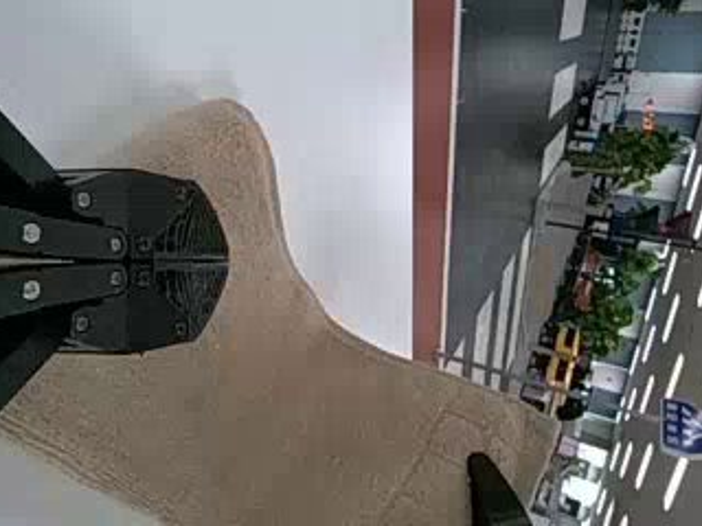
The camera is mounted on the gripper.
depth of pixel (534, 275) ~7.15 m.
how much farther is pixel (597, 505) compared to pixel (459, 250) ~4.59 m.
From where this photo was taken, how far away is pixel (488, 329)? ~5.19 m.
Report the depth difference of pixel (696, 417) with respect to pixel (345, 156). ~2.43 m.
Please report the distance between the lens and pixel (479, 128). ~3.59 m.
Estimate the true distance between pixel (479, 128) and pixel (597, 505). ~8.15 m.
